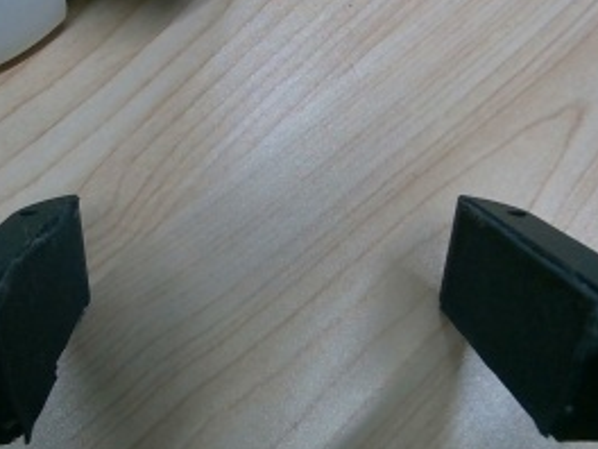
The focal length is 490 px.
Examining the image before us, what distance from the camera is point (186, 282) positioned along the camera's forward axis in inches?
4.04

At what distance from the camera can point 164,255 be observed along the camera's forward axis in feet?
0.342

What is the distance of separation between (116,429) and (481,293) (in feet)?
0.230

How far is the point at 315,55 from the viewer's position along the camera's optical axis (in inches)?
5.33

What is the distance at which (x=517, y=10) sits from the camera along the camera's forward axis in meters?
0.153

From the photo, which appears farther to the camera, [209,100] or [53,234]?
[209,100]

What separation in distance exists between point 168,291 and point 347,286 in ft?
0.125

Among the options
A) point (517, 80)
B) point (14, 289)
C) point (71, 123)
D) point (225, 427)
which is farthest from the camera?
point (517, 80)

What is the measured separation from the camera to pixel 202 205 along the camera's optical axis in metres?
0.111

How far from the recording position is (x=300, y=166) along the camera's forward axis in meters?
0.119

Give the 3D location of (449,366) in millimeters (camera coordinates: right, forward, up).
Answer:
(30, 103, -29)

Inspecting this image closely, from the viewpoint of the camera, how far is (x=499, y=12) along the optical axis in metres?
0.152

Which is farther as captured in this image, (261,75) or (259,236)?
(261,75)

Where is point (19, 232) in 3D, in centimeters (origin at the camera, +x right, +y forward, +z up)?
(-4.4, 7.2, -0.1)

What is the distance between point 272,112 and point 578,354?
0.084 metres

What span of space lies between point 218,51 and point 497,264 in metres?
0.089

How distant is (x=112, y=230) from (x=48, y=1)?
0.199 feet

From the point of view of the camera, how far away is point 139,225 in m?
0.107

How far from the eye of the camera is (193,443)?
0.089 meters

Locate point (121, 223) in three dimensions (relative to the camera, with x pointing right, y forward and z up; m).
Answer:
(-0.040, 0.106, 0.000)

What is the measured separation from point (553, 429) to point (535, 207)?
6.3 cm

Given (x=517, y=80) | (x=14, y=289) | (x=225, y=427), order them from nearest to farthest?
(x=14, y=289) < (x=225, y=427) < (x=517, y=80)

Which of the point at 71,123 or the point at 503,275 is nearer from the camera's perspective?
the point at 503,275
